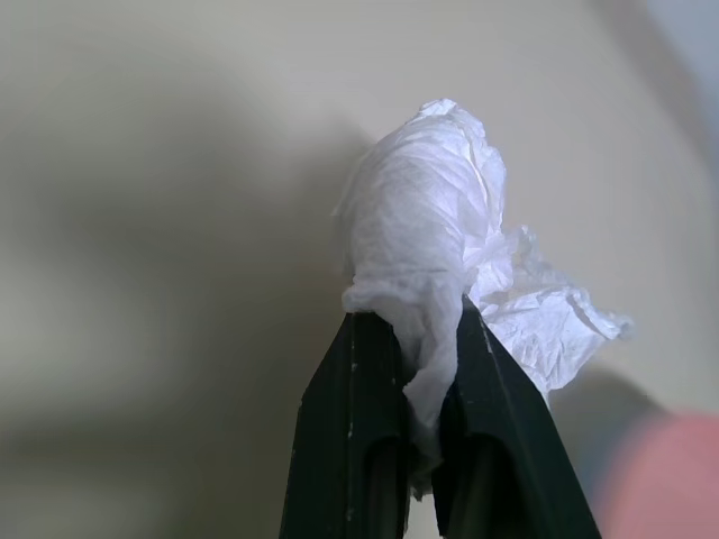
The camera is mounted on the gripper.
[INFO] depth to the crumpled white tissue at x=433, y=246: 0.071 meters
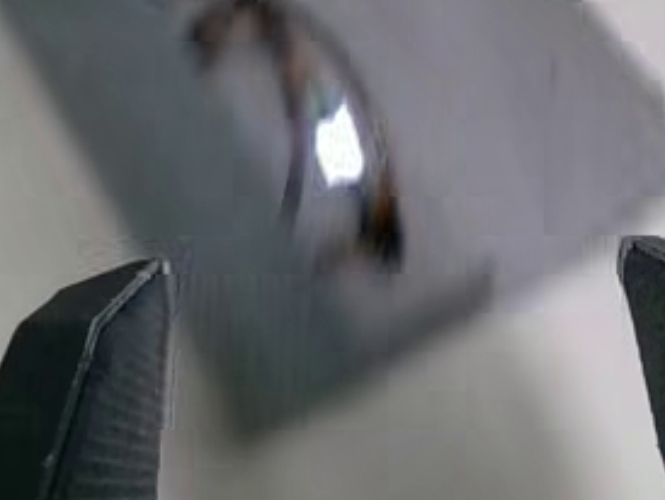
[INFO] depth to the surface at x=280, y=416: 0.168 meters
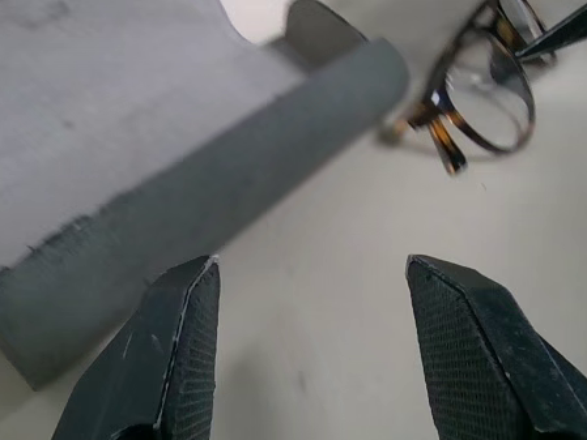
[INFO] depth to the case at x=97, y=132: 0.180 meters
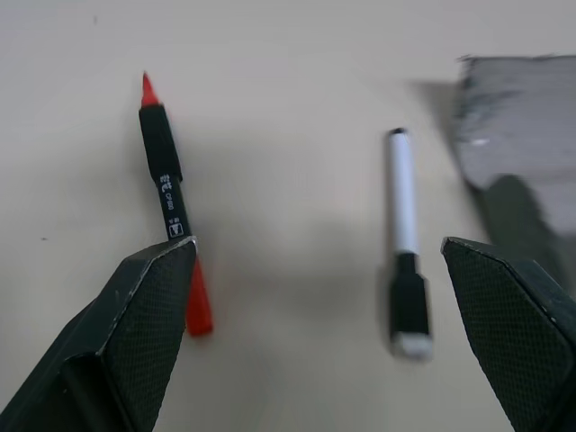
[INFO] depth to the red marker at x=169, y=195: 0.154 meters
